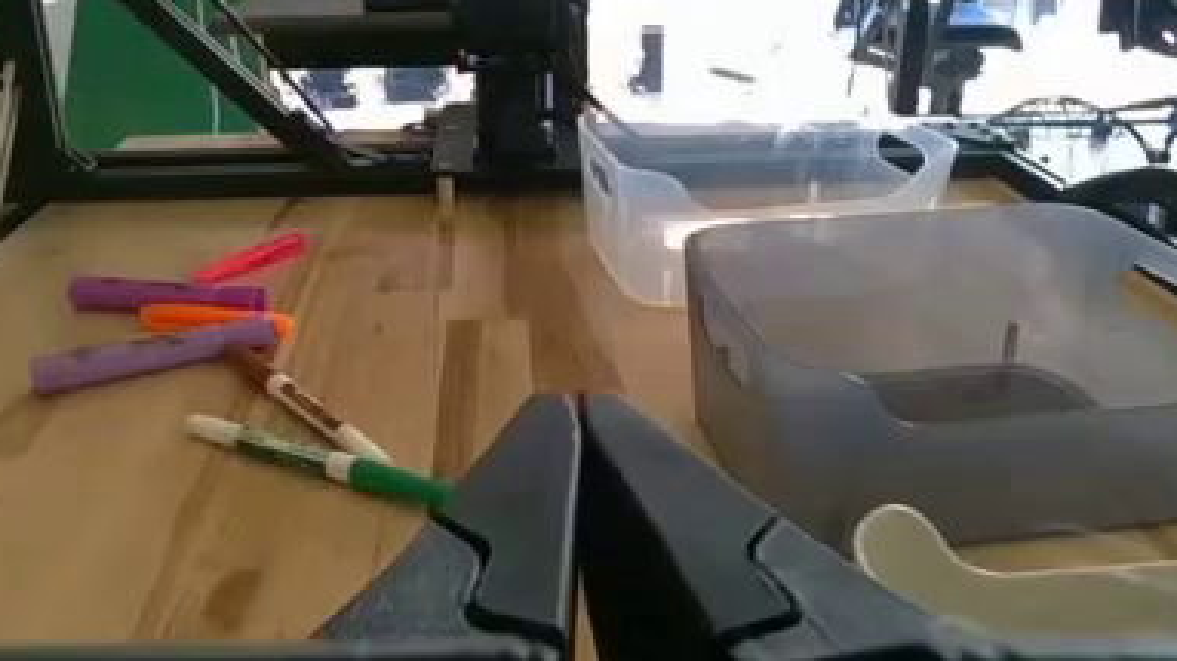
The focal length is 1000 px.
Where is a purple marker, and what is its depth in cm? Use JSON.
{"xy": [84, 367], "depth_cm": 48.8}
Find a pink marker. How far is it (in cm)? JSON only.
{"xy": [281, 247], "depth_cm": 64.4}
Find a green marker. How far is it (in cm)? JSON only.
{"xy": [379, 478], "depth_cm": 41.1}
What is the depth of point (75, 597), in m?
0.351
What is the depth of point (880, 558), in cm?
25.2
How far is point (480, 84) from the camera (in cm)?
73.4
